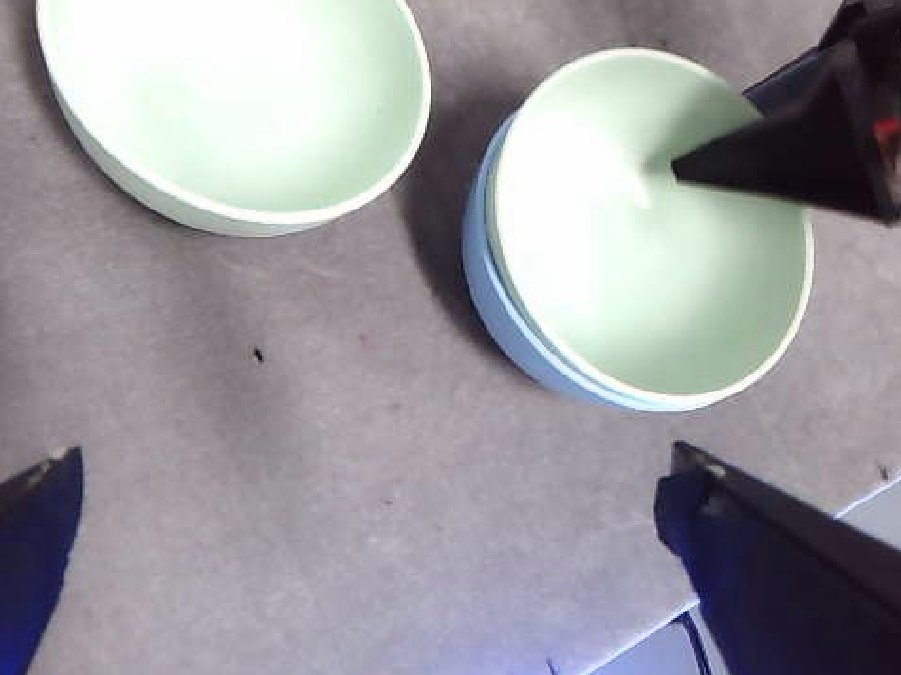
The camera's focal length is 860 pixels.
Relative to the gripper, the mint-green bowl at [234, 52] is on the left.
In the camera picture, the vertical way to aim at the mint-green bowl at [234, 52] is up.
